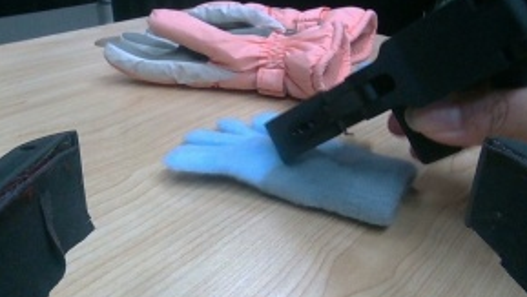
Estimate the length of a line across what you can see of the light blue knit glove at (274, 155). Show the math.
Physical span ≈ 12.9 cm
Edge pixels: (191, 133), (403, 191)
Span in the image = √((403 − 191)² + (191 − 133)²) = 220 px
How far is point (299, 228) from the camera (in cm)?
19.2
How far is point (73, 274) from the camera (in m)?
0.168
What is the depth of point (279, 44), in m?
0.319
